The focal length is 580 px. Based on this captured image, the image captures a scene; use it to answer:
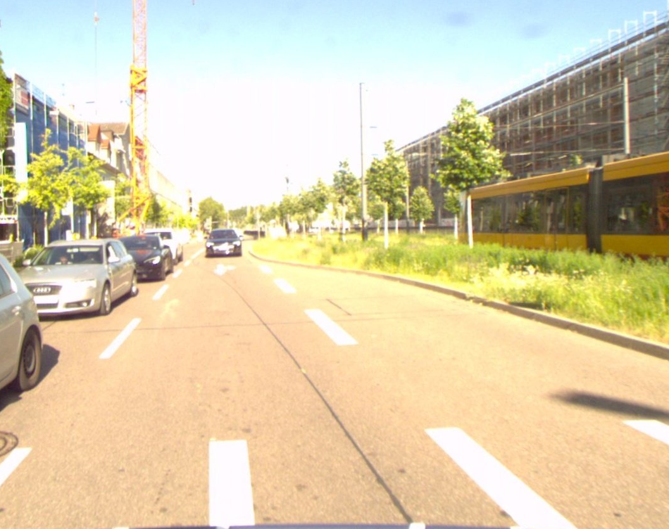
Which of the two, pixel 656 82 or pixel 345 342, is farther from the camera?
pixel 656 82

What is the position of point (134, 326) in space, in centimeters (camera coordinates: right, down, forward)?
(-357, 110, 968)

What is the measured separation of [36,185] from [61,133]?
10.1 m

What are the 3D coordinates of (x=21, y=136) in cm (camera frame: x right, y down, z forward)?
(-1618, -656, 2689)

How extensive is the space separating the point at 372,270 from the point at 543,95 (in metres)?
71.7

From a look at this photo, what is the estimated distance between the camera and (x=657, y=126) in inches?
2556

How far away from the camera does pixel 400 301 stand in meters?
12.5

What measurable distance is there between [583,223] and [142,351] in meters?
16.4

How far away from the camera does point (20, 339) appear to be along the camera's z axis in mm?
5069

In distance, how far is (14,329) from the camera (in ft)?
16.5

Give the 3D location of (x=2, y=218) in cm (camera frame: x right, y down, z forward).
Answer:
(-1866, -250, 2928)

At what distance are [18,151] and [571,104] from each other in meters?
68.3

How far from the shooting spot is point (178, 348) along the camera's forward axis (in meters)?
7.89

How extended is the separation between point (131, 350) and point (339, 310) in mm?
4605

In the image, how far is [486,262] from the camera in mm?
15620

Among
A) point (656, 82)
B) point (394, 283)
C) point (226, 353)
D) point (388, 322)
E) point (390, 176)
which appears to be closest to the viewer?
point (226, 353)

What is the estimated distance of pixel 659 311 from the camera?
8639mm

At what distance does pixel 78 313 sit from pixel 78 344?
1261 millimetres

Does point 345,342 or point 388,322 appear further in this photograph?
point 388,322

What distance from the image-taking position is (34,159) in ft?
96.2

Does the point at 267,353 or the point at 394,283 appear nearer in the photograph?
the point at 267,353

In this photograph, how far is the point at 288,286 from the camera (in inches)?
615

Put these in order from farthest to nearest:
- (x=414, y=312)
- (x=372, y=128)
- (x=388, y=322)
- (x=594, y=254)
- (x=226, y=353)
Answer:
(x=372, y=128), (x=594, y=254), (x=414, y=312), (x=388, y=322), (x=226, y=353)
